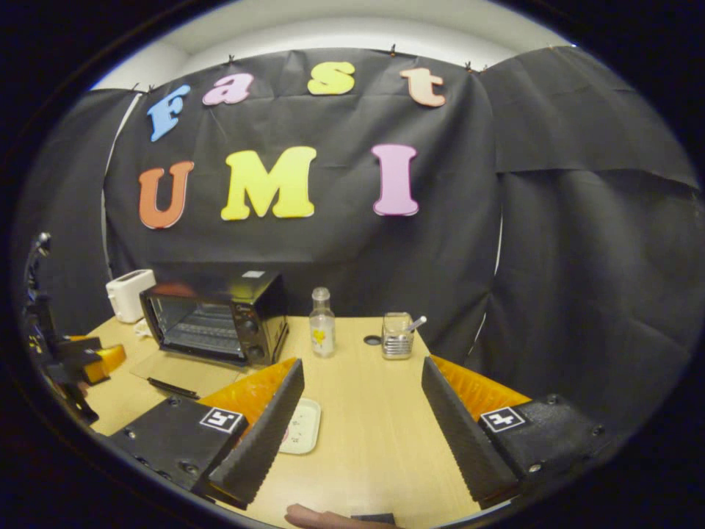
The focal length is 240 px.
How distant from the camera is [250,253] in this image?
0.834 m

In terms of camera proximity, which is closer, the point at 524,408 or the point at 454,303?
the point at 524,408

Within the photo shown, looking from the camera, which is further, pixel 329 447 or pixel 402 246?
pixel 402 246

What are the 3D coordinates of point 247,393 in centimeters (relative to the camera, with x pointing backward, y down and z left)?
(-9.2, 7.1, 5.2)

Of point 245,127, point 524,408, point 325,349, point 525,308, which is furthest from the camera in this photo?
point 245,127

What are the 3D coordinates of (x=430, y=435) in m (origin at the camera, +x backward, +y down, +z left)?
(-0.290, 0.336, -0.133)

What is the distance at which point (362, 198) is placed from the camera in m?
0.805

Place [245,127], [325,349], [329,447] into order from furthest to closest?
[245,127], [325,349], [329,447]

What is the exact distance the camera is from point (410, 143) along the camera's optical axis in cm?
75.9

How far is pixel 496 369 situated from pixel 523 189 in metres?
0.780

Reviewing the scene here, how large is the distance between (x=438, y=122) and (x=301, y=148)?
1.790 ft

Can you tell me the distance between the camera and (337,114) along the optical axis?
0.739 m

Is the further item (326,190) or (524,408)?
(326,190)

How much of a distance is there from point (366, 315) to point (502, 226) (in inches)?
26.00

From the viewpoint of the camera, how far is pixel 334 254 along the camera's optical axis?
0.842 metres

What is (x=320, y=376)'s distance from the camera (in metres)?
0.477

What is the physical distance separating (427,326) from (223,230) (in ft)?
3.006

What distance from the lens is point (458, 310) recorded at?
34.55 inches

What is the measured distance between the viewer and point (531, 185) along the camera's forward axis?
1.938ft

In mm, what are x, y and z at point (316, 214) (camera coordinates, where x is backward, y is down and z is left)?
(-817, -203, 127)

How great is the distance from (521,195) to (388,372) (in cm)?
77.8

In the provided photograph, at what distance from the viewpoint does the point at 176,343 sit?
465mm

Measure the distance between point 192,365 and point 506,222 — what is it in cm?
113.1
